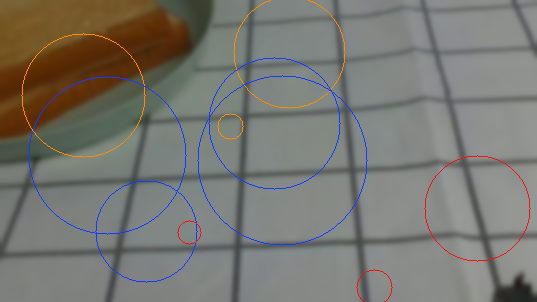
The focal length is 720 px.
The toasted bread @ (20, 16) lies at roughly 0.349 m from the camera.
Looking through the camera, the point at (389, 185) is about 0.294 m away.
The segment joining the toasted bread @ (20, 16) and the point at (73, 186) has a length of 0.096 m.
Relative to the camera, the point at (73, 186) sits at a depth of 0.310 m.
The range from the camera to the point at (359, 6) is 0.392 m.
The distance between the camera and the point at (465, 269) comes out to 0.261 m.
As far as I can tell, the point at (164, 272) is 0.272 m from the camera.
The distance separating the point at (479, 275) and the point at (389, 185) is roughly 0.053 m.
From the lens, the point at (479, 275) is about 0.259 m away.
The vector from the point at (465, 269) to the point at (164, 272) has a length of 0.111 m.
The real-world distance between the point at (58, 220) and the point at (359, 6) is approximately 0.198 m.
